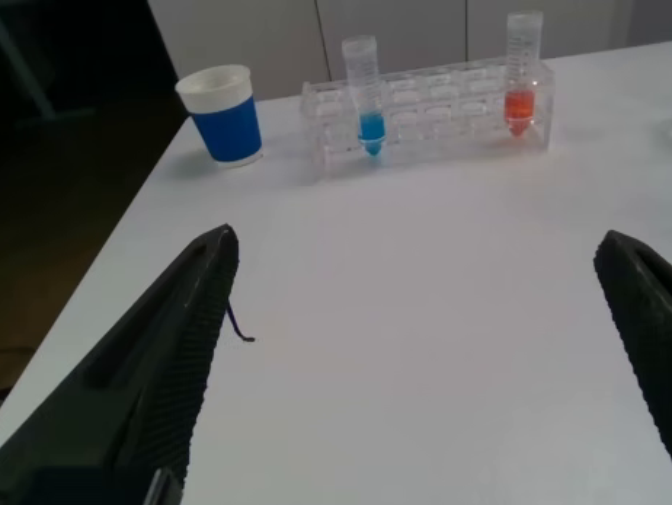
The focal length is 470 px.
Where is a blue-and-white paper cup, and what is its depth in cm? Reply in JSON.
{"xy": [214, 92], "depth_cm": 46.3}
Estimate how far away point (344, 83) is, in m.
0.485
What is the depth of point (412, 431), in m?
0.264
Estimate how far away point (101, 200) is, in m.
2.141
